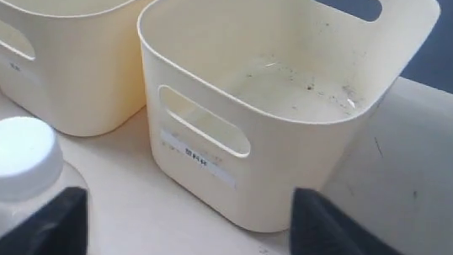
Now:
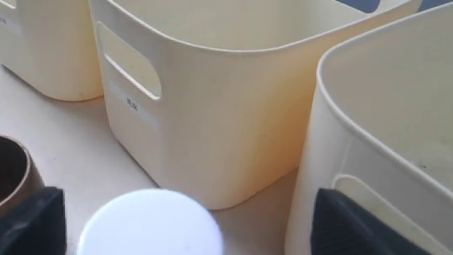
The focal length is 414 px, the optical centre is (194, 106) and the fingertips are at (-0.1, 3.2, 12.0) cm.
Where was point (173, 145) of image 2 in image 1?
[54, 92]
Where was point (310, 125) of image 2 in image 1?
[142, 61]
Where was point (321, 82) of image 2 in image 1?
[139, 31]
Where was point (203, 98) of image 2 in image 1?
[66, 53]
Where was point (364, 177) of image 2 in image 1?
[170, 84]
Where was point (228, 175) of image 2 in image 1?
[100, 107]
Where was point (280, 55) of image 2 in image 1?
[114, 14]
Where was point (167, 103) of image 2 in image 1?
[42, 62]
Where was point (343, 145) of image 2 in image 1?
[156, 67]
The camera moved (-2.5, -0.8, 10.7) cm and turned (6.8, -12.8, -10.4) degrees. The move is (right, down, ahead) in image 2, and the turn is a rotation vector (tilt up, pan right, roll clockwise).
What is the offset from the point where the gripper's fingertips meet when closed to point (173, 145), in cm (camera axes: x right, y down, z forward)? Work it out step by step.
Same point in image 1: (54, 92)
Lens distortion: small
With the camera's turn undone = (54, 92) rotated by (-6.8, 12.8, 10.4) degrees = (151, 125)
Shift in x = 151 - 173 = -22 px
Pixels from centre = 151 - 194 = -43 px
Depth = (focal length * move right - pixels from centre * move ahead) / shift = (414 * (-2.5) - (-43) * 10.7) / (-22) = (-1035 - (-460.1)) / (-22) = -574.9 / (-22) = 26.1 cm
Right of the camera = (x - centre x) * depth / focal length = (173 - 194) * 26.1 / 414 = -1.3 cm
Down from the camera = (y - centre y) * depth / focal length = (145 - 106) * 26.1 / 414 = 2.5 cm
From the fingertips = (right, down, depth) - fingertips = (-1.3, 2.5, 26.1) - (-0.1, 3.2, 12.0) = (-1.2, -0.7, 14.1) cm
If I closed now, would that point be between the fingertips? no
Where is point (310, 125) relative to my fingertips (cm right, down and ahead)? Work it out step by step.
Same point in image 1: (142, 61)
Lens distortion: small
With the camera's turn undone = (142, 61) rotated by (-6.8, 12.8, 10.4) degrees = (239, 110)
Shift in x = 239 - 310 = -71 px
Pixels from centre = 239 - 194 = 45 px
Depth = (focal length * move right - pixels from centre * move ahead) / shift = (414 * (-2.5) - 45 * 10.7) / (-71) = (-1035 - 481.5) / (-71) = -1516.5 / (-71) = 21.4 cm
Right of the camera = (x - centre x) * depth / focal length = (310 - 194) * 21.4 / 414 = 6.0 cm
Down from the camera = (y - centre y) * depth / focal length = (125 - 106) * 21.4 / 414 = 1.0 cm
From the fingertips = (right, down, depth) - fingertips = (6.0, 1.0, 21.4) - (-0.1, 3.2, 12.0) = (6.1, -2.2, 9.4) cm
If I closed now, would that point be between the fingertips? no
